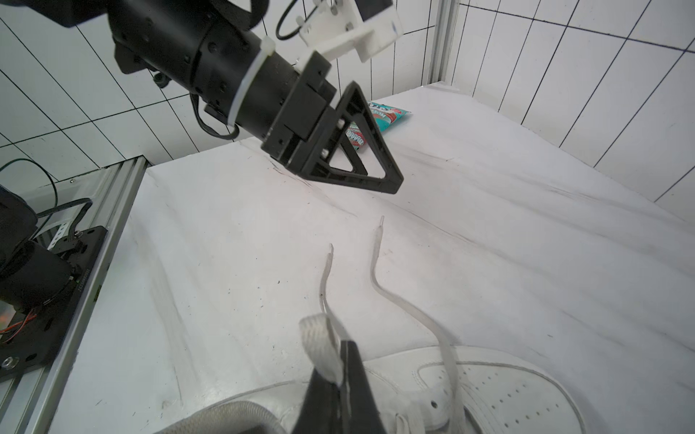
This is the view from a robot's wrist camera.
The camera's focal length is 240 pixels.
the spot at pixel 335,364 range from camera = 7.7 cm
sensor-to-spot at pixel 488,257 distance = 28.3 cm
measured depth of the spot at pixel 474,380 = 16.8 cm
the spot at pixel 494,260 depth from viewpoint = 27.9 cm
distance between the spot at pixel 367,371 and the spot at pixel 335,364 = 13.1 cm
